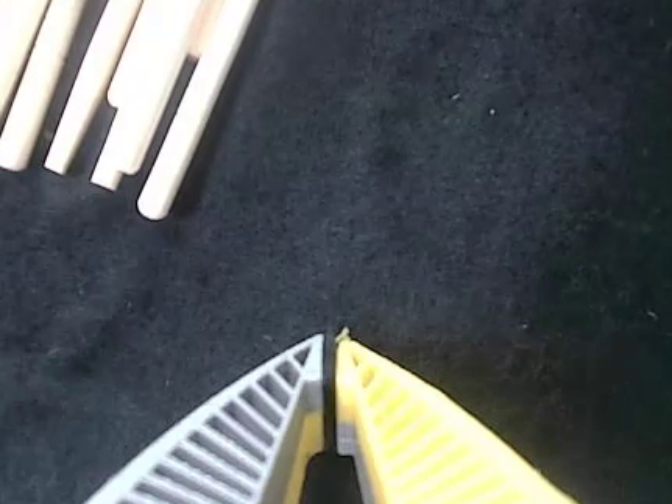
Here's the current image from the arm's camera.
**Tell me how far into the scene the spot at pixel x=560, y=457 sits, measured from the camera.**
14 centimetres

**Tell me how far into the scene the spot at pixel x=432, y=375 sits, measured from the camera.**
14 centimetres

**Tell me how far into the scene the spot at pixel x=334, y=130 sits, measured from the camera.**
15 centimetres

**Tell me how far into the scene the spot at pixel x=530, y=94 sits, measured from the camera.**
15 centimetres

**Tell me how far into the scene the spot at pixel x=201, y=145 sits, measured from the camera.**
16 centimetres

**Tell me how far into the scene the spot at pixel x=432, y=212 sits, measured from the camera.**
15 centimetres

